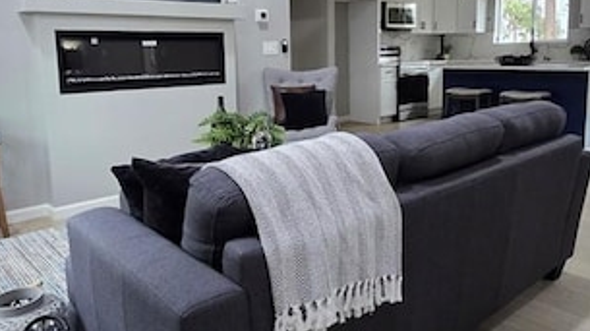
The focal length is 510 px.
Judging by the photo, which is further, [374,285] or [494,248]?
[494,248]

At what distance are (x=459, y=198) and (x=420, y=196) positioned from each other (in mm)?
193

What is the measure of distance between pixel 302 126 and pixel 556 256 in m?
2.36

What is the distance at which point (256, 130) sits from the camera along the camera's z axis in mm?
2665

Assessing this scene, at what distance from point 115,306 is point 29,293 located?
54cm

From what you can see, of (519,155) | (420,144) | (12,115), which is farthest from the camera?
(12,115)

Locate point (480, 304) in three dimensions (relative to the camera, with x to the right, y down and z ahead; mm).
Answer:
(702, 515, 1958)

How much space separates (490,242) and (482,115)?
490mm

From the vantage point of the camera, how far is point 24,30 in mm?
3365

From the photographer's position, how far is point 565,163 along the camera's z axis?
2265 mm

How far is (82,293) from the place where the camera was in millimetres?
1608

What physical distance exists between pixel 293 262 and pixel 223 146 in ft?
5.01

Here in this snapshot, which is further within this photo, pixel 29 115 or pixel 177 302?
pixel 29 115

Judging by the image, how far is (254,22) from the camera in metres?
4.61

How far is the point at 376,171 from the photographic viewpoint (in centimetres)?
150

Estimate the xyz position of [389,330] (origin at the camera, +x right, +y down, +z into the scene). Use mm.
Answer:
(289, 490, 1587)

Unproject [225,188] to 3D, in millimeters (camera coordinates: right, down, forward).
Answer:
(-170, 52, 1268)

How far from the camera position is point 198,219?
50.1 inches

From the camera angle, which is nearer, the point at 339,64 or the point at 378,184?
the point at 378,184

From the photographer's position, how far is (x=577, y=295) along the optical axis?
2.40 meters

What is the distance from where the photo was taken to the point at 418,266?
1615 mm

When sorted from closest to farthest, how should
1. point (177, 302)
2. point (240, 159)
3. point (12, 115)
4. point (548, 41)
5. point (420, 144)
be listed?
point (177, 302)
point (240, 159)
point (420, 144)
point (12, 115)
point (548, 41)

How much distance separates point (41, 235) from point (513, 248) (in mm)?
2749
